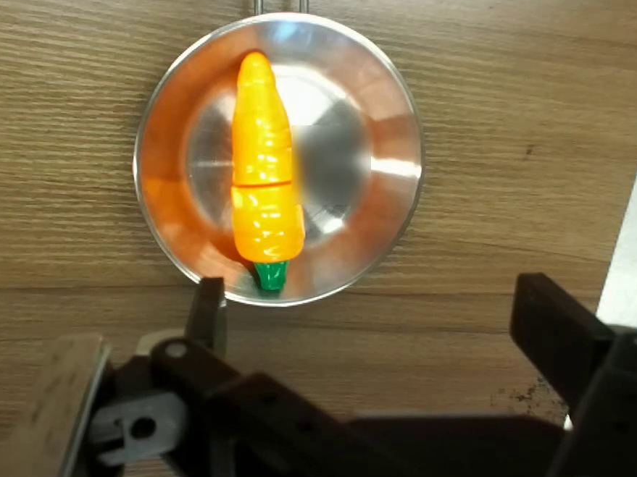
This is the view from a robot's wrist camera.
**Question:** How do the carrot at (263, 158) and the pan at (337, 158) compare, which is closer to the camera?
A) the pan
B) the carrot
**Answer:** B

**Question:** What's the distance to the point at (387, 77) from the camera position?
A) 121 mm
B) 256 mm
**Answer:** B

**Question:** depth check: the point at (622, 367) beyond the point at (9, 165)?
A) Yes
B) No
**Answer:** B

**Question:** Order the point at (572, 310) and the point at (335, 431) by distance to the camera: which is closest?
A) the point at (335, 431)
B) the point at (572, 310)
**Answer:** A

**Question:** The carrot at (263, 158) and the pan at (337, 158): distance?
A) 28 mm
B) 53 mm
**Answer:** B

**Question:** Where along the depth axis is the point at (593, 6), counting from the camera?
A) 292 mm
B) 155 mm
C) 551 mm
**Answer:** A

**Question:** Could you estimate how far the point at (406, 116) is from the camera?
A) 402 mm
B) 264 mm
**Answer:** B

